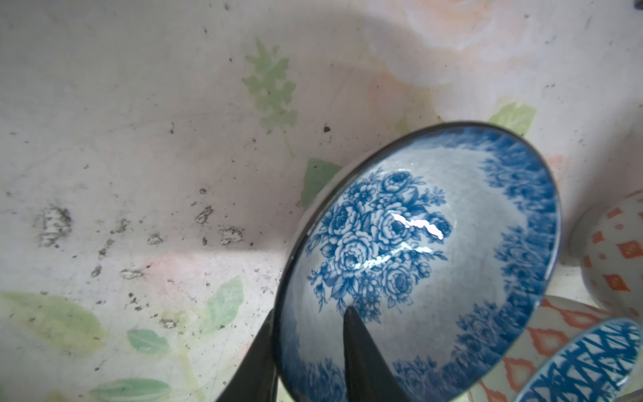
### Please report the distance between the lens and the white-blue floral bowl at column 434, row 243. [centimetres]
roughly 12.8 cm

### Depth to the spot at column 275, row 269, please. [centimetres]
roughly 12.6 cm

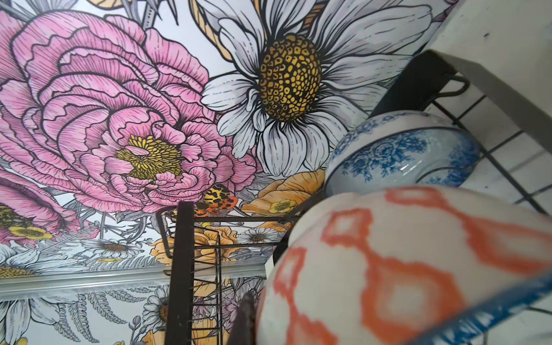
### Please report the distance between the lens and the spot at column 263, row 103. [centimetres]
roughly 28.2 cm

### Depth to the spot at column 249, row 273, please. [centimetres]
roughly 74.3 cm

